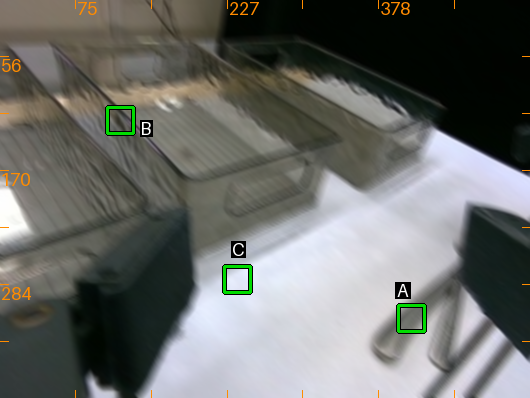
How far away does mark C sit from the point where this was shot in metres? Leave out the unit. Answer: 0.269
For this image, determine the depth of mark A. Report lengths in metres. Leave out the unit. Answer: 0.260
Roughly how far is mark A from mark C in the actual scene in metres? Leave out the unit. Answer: 0.134
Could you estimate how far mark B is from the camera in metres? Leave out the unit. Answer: 0.288
